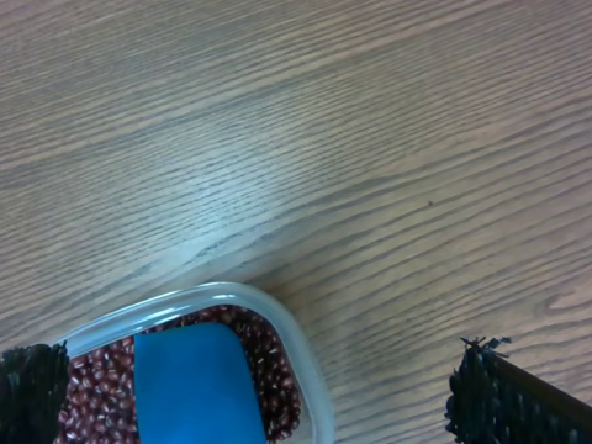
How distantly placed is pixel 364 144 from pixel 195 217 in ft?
0.413

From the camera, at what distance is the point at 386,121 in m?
0.282

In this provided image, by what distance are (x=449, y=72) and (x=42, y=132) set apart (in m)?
0.285

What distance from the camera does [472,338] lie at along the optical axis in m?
0.279

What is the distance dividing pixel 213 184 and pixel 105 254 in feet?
0.283

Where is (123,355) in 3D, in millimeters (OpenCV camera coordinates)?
(-98, 76, 221)

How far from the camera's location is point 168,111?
26.7 centimetres

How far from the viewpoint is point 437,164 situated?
0.930 feet

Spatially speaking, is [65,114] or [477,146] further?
[477,146]

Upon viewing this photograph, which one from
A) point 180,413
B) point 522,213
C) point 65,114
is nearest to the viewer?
point 180,413

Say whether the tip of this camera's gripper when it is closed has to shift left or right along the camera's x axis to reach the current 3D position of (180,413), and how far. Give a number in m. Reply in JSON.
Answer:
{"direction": "left", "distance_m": 0.038}

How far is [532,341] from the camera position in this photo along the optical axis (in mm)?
283

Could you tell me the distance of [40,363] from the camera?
0.259 feet

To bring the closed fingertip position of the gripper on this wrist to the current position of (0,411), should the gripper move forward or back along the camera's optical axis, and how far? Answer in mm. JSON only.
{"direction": "back", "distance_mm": 27}

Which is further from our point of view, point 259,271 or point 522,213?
point 522,213

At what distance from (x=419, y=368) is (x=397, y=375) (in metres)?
0.016

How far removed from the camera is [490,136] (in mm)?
289

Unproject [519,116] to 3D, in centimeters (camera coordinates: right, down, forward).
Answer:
(15.7, -7.4, 29.2)

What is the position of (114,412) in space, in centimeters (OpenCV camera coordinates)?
(-10.2, 10.7, 21.6)

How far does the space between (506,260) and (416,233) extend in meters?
0.065

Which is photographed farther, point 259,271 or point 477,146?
point 477,146

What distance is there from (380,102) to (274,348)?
0.587 ft

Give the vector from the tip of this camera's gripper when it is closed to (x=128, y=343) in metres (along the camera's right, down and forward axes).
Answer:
(-0.089, 0.035, 0.128)

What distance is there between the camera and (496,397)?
84 millimetres

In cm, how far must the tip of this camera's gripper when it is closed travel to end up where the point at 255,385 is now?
14.5

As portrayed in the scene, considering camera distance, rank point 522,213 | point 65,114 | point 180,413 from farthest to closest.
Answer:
point 522,213 > point 65,114 > point 180,413

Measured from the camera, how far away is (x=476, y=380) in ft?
0.301
